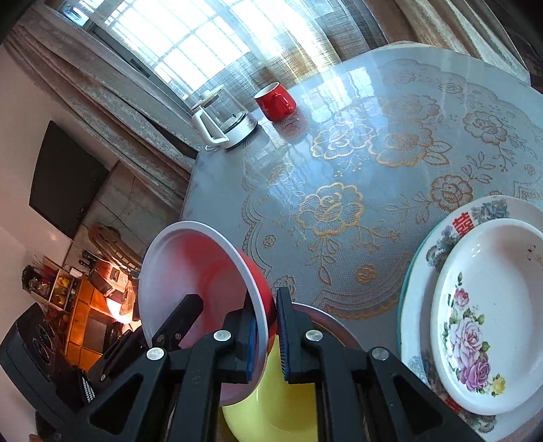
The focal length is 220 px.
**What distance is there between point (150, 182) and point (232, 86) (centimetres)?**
69

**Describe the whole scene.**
A black gripper holds a pink and white bowl over a table with a shiny grey floral covering. A yellow bowl and floral dishes are close by, while a glass pot and a red mug stand near a curtained window. A dark screen and wooden furniture are visible in the room to the left.

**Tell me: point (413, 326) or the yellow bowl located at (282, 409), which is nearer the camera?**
point (413, 326)

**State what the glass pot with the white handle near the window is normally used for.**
Brewing or serving hot drinks

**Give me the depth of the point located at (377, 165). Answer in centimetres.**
27

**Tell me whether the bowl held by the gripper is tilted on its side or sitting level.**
The bowl is tilted on its side.

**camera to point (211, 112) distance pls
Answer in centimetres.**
53

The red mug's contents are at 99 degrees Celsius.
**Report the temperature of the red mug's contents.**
The red mug's contents are at 99 degrees Celsius.

